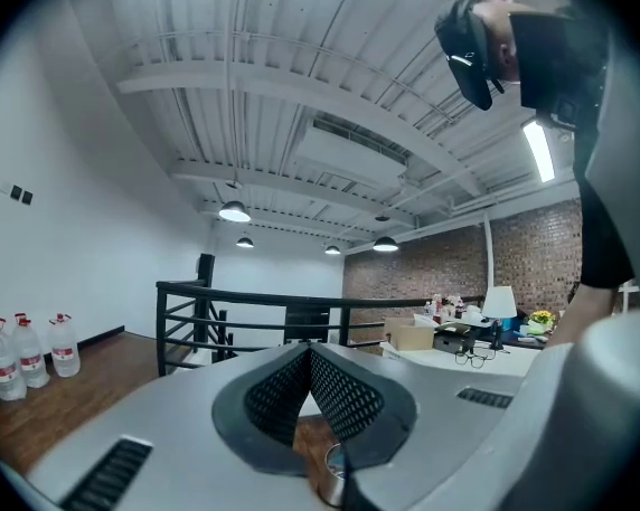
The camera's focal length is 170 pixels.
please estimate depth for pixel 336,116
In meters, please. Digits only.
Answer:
1.66
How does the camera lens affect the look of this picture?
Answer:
The wide fisheye lens bends straight lines such as the ceiling beams and darkens the corners.
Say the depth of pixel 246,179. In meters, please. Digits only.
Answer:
2.65
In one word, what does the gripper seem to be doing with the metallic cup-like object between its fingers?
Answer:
Grasping
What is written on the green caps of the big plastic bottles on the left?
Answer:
The caps on those bottles are red, not green, and no writing can be made out on them.
